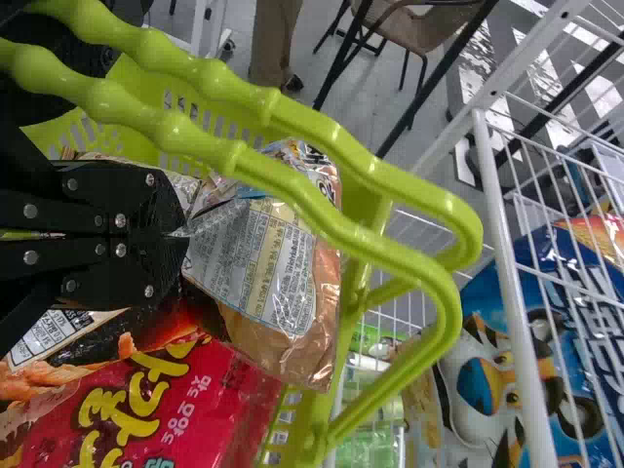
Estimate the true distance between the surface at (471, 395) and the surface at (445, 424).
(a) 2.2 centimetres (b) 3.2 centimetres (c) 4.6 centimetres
c
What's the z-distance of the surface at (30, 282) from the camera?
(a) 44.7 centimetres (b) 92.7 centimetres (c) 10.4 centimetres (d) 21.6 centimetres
c
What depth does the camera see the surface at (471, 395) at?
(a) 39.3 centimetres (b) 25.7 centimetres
a
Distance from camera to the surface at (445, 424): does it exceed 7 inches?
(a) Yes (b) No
a
